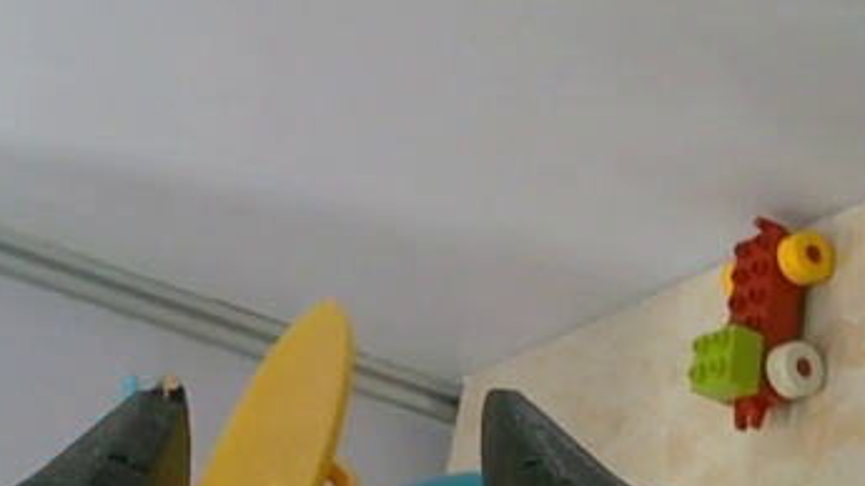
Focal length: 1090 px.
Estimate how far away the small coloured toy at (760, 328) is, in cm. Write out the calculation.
Real size ≈ 11.6 cm
Edges: (752, 427), (770, 220)
Apparent size = √((770 − 752)² + (427 − 220)²) = 208 px
Distance = focal length × real size ÷ apparent size = 1090 × 11.6 ÷ 208 = 60.8 cm
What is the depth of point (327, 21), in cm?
54.9
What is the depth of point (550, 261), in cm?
73.2
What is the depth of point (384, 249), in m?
0.78
